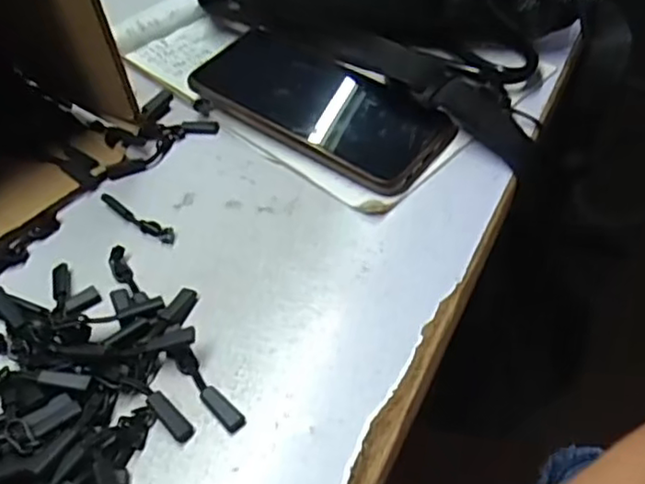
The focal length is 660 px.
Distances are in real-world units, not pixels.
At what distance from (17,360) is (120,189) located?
0.123m

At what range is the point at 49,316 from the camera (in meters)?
0.336

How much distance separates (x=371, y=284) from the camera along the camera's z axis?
0.342 meters

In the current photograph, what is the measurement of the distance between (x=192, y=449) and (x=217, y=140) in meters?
0.211

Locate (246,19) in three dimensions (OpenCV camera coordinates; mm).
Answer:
(-57, -165, 487)

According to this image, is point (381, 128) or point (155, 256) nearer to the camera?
point (155, 256)

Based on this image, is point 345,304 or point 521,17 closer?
point 345,304

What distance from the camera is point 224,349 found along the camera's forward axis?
319 millimetres

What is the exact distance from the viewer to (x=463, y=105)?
1.328 ft

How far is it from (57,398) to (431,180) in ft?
0.759

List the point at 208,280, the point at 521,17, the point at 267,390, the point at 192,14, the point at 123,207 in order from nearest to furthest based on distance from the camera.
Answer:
the point at 267,390 < the point at 208,280 < the point at 123,207 < the point at 521,17 < the point at 192,14

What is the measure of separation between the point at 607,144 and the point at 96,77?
13.43 inches

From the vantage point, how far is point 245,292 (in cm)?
34.3

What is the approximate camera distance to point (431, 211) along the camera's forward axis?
373 millimetres

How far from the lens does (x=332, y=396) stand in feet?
0.981

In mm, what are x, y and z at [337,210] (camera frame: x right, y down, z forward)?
(8, -18, 376)

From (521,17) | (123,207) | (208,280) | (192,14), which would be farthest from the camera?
(192,14)

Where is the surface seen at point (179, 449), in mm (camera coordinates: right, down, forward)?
(-62, 91, 287)

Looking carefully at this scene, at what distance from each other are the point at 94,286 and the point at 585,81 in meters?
0.332

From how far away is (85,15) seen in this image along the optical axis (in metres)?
0.364

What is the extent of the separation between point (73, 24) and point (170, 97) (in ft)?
0.299

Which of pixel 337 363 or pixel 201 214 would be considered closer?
pixel 337 363

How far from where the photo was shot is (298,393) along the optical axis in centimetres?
30.1
